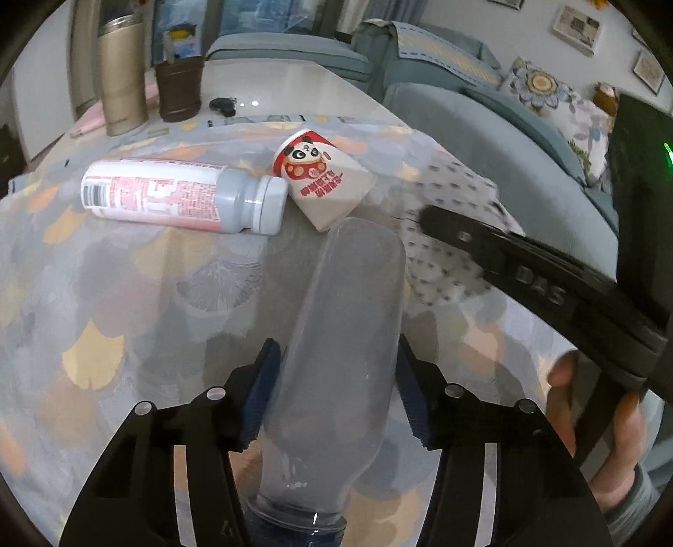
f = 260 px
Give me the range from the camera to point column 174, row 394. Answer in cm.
~10.4 cm.
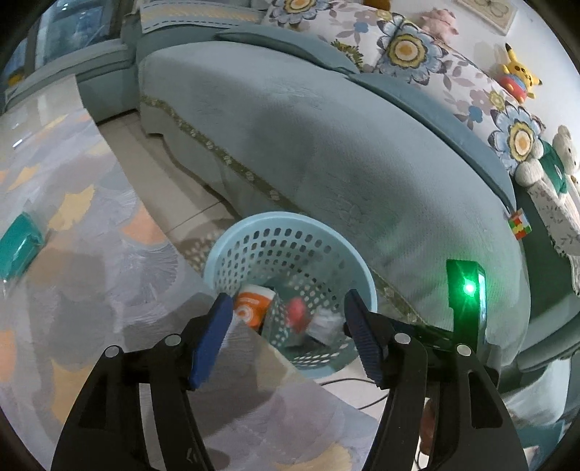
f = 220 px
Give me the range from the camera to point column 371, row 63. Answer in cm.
~65.3 cm.
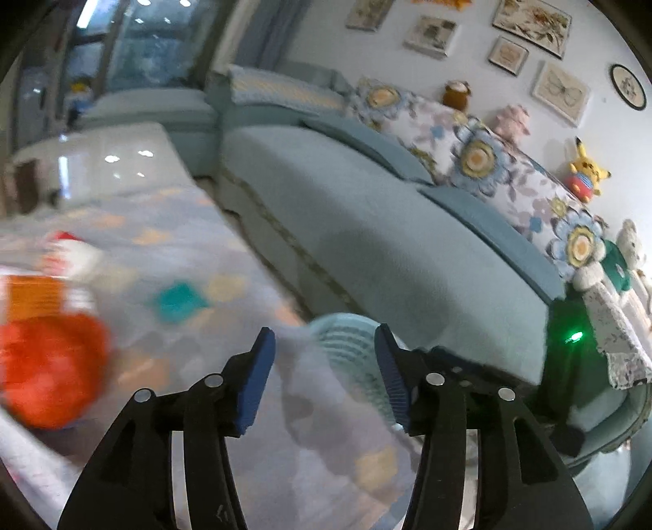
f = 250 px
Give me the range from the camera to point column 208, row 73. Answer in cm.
~151.6 cm.
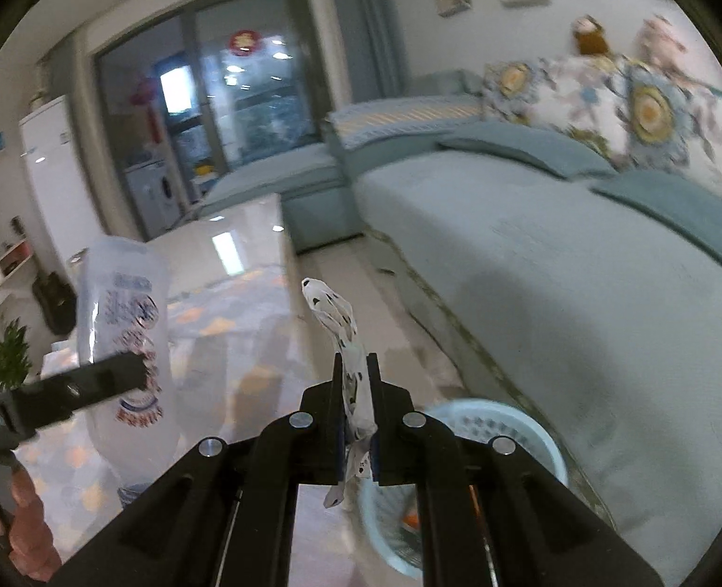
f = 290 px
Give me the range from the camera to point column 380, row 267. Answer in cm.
~111.7 cm.
